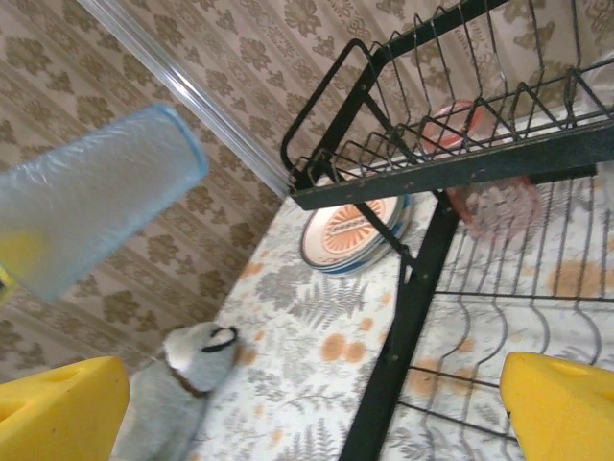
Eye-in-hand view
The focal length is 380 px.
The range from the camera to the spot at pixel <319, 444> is 427 millimeters.
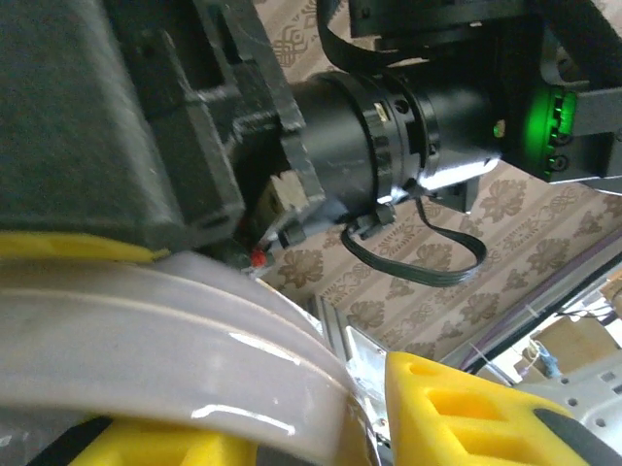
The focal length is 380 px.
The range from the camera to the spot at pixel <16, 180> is 49 millimeters.
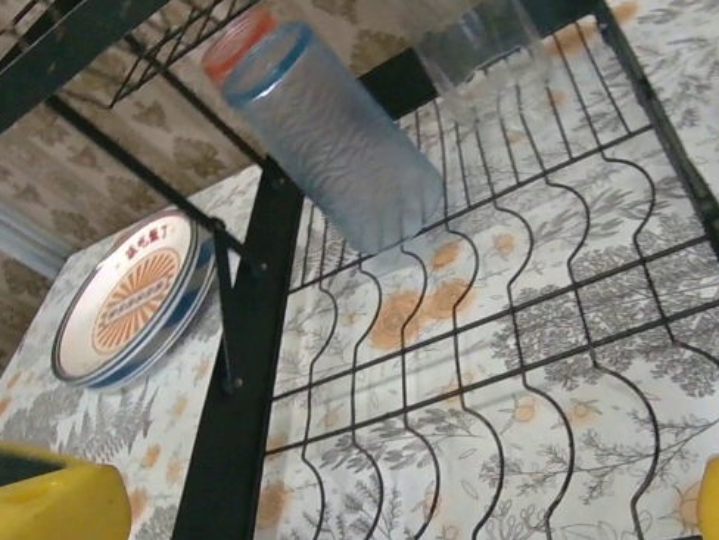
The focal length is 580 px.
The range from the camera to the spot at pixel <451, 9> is 384 millimeters.
